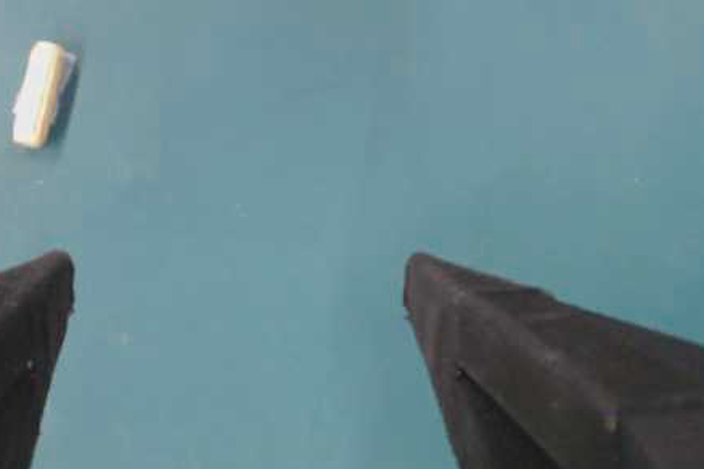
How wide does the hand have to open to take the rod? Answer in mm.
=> 13 millimetres
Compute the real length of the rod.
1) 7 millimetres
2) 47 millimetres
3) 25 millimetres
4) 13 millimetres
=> 3
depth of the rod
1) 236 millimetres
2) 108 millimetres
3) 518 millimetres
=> 1
